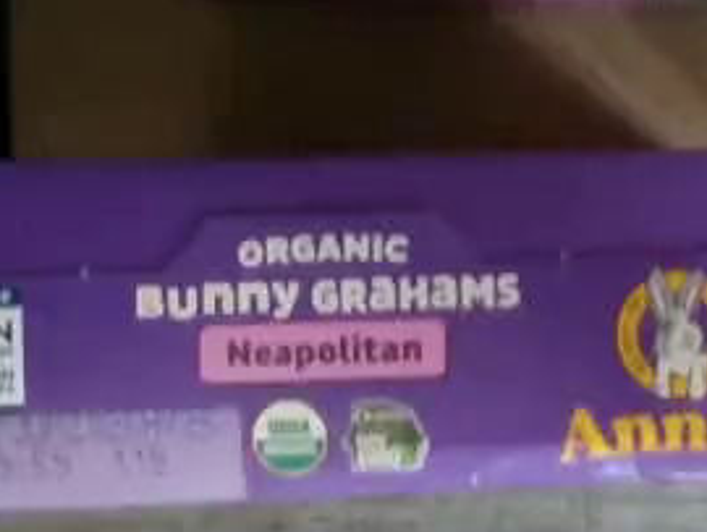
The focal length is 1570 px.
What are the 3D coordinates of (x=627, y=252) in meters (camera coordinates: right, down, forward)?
(0.034, -0.002, 0.196)

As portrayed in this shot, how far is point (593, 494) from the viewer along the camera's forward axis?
1.526ft

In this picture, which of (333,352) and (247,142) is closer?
(333,352)

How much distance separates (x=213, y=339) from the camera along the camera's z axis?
204mm

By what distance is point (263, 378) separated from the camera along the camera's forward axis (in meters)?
0.203

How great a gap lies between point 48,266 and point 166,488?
32 millimetres

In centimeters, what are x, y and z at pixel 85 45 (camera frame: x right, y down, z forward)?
(-7.0, -5.8, 42.1)

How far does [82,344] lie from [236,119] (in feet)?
0.696

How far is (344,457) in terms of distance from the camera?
0.202 metres

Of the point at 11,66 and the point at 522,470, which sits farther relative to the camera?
the point at 11,66

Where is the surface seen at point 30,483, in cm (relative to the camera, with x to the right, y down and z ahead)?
(-4.1, 2.8, 20.9)

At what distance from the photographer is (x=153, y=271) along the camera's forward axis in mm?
205

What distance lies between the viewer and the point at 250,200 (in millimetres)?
204

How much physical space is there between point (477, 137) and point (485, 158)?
0.668 feet

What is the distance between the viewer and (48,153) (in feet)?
1.383

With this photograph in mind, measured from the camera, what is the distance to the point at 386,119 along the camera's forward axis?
0.406 meters

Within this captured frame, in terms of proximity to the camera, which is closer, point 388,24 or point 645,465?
point 645,465

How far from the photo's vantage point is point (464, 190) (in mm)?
199

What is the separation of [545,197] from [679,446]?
0.035 m

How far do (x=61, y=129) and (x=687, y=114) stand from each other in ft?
0.534

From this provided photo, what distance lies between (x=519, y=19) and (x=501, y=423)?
22.0cm
